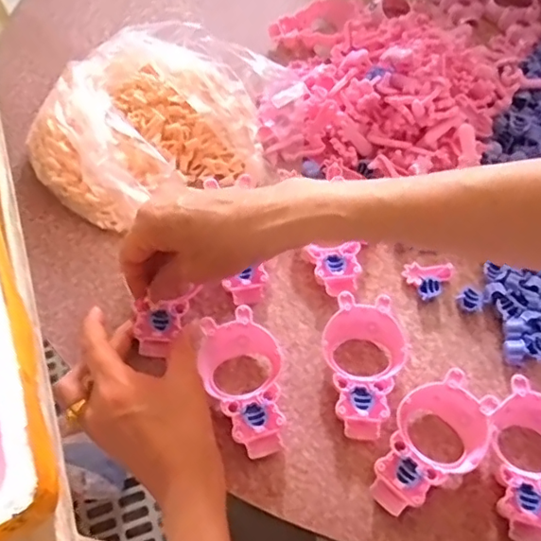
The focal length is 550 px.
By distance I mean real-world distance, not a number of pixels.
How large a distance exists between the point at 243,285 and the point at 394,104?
0.698ft

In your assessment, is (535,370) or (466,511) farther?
(535,370)

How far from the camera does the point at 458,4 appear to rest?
63.0 centimetres

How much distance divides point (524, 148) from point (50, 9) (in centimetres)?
53.5

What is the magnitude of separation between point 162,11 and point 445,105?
1.170 ft

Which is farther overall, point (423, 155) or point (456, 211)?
point (423, 155)

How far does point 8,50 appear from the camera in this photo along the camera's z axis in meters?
0.602

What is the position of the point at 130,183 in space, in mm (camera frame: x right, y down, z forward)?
(-118, -73, 464)

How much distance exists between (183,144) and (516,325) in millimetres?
320

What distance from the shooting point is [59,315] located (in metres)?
0.436

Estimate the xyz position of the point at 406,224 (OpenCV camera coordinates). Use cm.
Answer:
(7.9, -2.7, 32.0)

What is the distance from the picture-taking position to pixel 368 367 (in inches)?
16.34

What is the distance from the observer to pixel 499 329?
43.6 cm

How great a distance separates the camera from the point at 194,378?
0.381 metres

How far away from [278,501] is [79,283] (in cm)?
23.2

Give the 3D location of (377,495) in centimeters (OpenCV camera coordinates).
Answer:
(7.1, 14.8, 36.3)

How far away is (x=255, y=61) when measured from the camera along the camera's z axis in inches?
18.68

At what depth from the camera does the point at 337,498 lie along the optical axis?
1.221 feet

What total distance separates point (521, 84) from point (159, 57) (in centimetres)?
33.5

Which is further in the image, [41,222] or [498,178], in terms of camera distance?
[41,222]

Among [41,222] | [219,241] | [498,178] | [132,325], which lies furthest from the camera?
[41,222]

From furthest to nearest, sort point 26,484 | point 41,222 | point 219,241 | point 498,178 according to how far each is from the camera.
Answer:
1. point 41,222
2. point 219,241
3. point 498,178
4. point 26,484

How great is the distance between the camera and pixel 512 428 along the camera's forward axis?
39.7 centimetres
